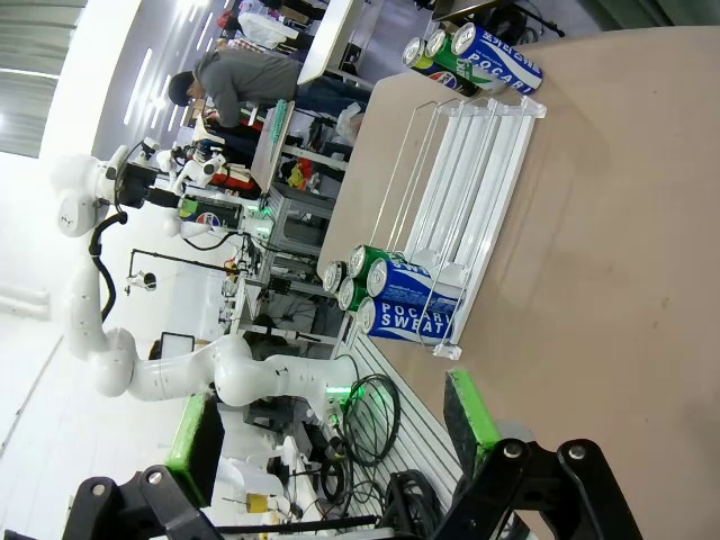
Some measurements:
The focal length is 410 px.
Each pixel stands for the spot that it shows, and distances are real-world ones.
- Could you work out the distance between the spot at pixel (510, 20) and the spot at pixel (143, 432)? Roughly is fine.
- approx. 3.7m
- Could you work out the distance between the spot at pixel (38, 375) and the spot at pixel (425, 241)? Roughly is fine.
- approx. 3.7m
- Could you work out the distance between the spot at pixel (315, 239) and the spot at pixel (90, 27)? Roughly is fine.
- approx. 3.9m
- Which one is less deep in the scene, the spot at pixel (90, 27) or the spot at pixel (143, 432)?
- the spot at pixel (143, 432)
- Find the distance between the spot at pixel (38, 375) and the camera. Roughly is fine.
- approx. 2.7m
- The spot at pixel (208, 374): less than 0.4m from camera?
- nope
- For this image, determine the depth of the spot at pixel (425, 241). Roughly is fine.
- approx. 0.7m
